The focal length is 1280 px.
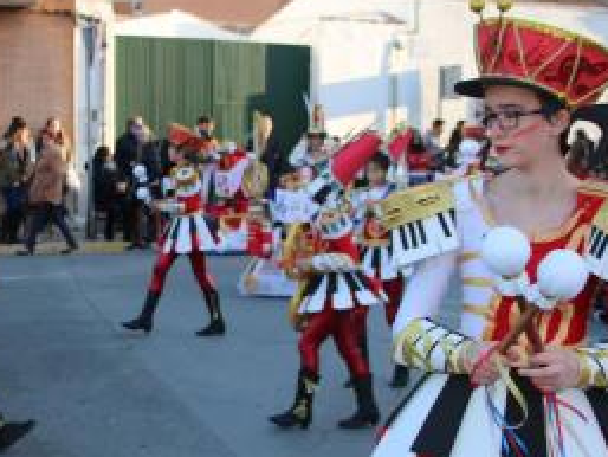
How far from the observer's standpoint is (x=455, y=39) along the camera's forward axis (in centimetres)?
3082

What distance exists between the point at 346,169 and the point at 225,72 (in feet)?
66.4

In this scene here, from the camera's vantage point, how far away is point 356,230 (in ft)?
27.5

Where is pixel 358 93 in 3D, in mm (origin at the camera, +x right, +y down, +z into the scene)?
(1220, -3085, 29910)

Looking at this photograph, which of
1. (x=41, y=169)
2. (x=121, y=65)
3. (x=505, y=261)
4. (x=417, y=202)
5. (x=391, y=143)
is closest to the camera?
(x=505, y=261)

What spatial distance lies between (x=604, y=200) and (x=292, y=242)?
5.37 m

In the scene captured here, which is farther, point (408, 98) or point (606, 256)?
point (408, 98)

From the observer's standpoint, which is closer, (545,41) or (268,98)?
(545,41)

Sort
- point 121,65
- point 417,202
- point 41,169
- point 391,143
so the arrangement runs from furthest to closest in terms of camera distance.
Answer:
point 121,65 > point 41,169 > point 391,143 > point 417,202

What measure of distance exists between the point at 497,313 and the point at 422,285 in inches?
8.5

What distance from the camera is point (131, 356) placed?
10.3 meters

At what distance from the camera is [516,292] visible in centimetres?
313

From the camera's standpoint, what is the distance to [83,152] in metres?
23.1

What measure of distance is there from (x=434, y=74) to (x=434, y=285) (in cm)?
2763

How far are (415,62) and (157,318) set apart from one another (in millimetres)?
18999

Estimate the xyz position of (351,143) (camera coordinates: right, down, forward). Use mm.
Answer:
(290, -531, 8137)

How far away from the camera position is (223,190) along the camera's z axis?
14.0 meters

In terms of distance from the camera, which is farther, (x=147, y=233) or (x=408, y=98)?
(x=408, y=98)

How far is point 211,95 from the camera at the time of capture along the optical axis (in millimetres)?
27639

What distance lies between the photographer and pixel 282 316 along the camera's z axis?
12960 mm

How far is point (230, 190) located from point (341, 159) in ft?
19.8

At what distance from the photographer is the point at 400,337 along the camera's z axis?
335 centimetres

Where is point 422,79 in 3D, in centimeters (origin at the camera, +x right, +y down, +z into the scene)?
(271, -344, 3044)
